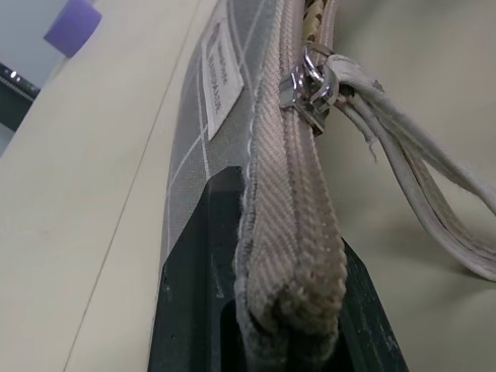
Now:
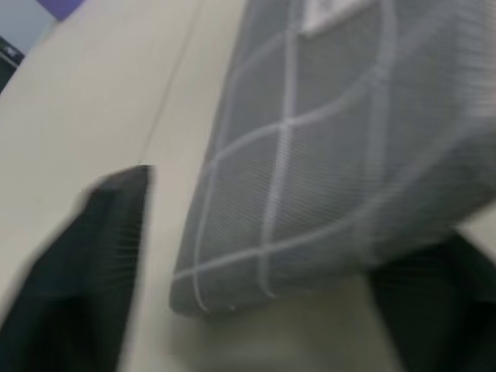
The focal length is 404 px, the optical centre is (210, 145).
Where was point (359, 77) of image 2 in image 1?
moved
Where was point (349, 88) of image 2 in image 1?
moved
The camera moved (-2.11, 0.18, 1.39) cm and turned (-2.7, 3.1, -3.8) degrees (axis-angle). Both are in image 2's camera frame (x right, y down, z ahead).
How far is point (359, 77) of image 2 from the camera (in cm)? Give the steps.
Match in image 1: it moved, so can't triangulate
Estimated depth ≈ 8.3 cm
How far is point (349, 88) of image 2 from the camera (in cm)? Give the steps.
Match in image 1: it moved, so can't triangulate
Estimated depth ≈ 8.5 cm
